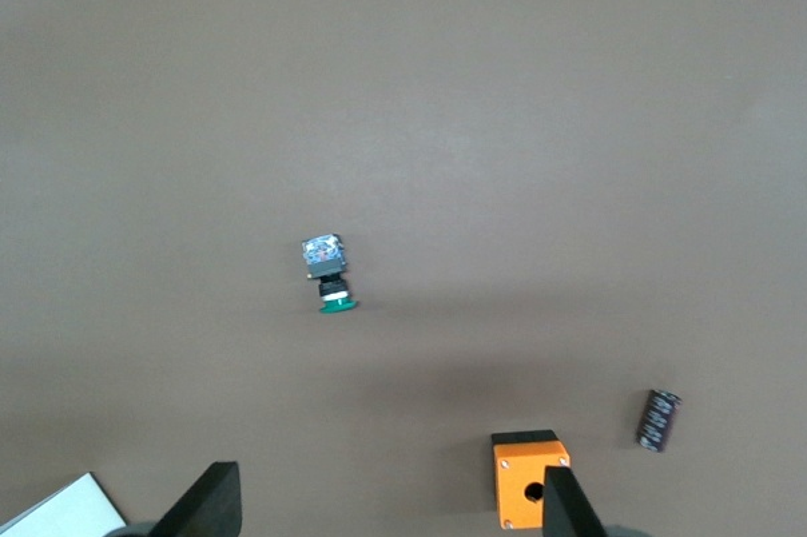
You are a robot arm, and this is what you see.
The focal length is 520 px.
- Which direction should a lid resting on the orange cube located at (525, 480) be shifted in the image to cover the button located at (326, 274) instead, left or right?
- Left.
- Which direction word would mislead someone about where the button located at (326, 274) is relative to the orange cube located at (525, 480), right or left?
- Right.
